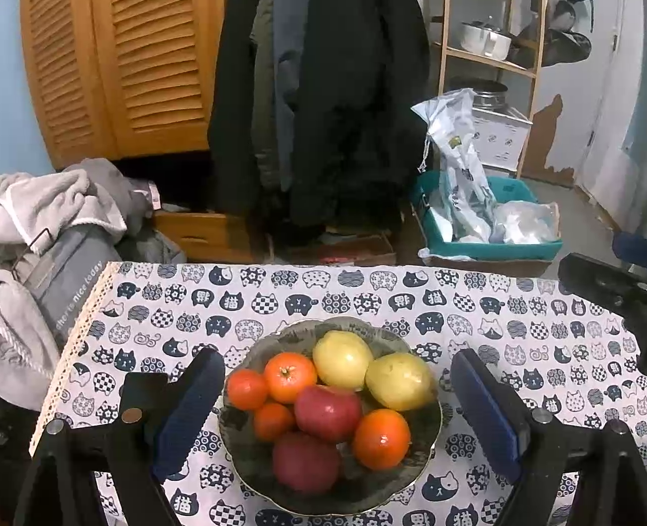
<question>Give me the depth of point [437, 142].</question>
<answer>540 mm</answer>
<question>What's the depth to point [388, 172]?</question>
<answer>671 mm</answer>
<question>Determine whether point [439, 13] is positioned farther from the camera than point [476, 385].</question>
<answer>yep</answer>
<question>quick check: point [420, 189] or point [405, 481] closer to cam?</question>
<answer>point [405, 481]</answer>
